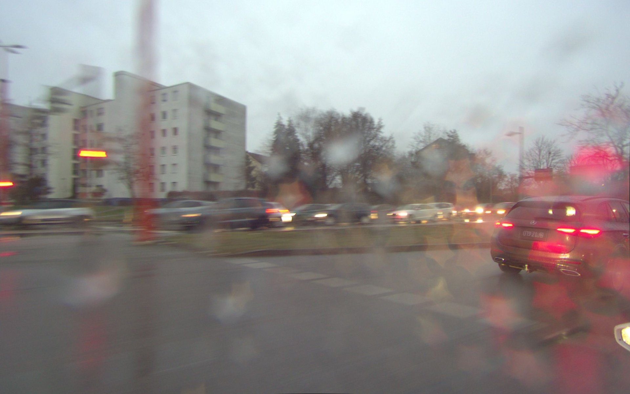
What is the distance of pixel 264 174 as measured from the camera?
40174mm

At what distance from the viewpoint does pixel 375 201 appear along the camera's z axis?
152ft

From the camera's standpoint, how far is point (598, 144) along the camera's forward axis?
85.6 feet

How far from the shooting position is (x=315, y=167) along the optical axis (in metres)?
40.0

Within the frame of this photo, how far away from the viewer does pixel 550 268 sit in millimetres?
4872

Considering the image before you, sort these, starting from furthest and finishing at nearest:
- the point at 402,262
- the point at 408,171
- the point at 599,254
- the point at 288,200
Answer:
the point at 408,171, the point at 288,200, the point at 402,262, the point at 599,254

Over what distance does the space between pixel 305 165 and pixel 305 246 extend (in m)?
34.6

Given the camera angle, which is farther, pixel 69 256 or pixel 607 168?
pixel 607 168

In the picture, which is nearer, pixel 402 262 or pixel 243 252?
pixel 402 262

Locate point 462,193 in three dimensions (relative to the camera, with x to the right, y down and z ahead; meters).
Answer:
(26.43, -1.02, 58.74)

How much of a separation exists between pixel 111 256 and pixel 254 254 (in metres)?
3.40

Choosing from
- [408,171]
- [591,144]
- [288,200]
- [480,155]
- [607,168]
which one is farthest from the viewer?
[480,155]

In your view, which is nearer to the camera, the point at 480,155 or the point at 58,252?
the point at 58,252

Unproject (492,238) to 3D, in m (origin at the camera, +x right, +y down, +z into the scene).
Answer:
(3.01, 0.66, 5.58)

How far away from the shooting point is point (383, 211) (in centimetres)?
2688

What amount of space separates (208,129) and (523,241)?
54069 millimetres

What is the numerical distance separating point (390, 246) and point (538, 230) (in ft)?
15.3

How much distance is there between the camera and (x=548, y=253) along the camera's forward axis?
4919mm

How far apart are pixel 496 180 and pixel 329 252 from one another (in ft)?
14.9

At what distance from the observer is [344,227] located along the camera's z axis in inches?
583

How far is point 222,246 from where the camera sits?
874cm

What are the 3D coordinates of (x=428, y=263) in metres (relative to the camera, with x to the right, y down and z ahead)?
(2.50, 1.40, 7.32)

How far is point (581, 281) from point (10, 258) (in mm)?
11247
